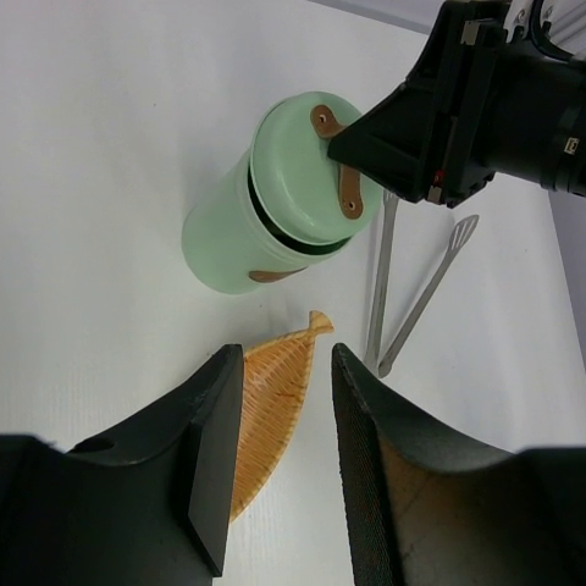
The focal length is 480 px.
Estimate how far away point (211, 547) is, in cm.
9.0
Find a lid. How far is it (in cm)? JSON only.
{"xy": [294, 177], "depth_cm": 31.5}
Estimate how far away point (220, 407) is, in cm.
9.8
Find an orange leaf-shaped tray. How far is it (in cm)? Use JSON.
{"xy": [278, 365], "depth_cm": 47.1}
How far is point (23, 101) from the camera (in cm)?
43.0
